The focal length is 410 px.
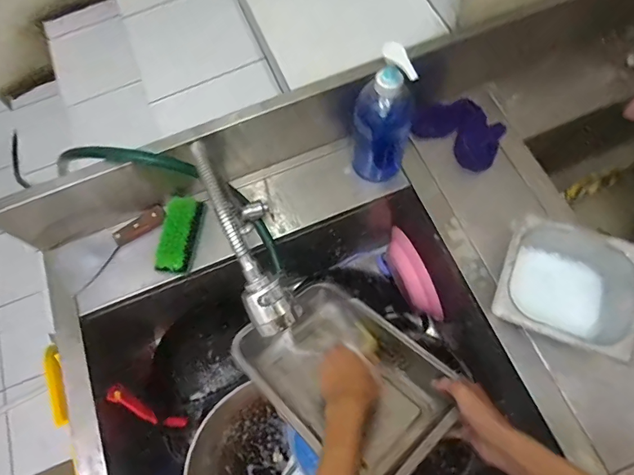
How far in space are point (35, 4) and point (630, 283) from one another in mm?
1883

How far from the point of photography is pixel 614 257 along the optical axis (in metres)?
0.560

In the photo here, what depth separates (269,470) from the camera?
2.338 ft

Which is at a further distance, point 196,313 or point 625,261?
point 196,313

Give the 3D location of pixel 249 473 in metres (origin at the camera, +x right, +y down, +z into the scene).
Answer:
(-0.115, 0.403, 0.704)

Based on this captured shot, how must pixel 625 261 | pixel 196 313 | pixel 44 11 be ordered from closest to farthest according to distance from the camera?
pixel 625 261, pixel 196 313, pixel 44 11

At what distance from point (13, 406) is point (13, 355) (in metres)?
0.171

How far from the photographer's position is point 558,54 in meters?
0.864

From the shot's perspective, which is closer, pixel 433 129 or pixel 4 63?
pixel 433 129

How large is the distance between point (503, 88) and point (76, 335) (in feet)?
3.467

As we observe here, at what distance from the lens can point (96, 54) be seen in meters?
1.166

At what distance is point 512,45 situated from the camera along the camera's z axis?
0.926 m

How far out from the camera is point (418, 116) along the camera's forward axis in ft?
2.429

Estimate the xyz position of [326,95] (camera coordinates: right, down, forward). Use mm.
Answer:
(15, -235, 681)

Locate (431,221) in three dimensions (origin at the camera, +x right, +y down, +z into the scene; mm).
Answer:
(195, -27, 701)

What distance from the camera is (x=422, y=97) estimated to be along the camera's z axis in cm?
72.6

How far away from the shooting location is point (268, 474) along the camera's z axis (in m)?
0.711

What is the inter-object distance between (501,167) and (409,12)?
346mm

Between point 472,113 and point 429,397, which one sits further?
point 472,113

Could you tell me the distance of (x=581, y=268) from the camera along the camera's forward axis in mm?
602

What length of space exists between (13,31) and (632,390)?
198.7cm

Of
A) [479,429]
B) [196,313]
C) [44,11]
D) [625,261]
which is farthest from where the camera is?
[44,11]

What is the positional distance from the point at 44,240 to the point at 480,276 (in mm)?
724
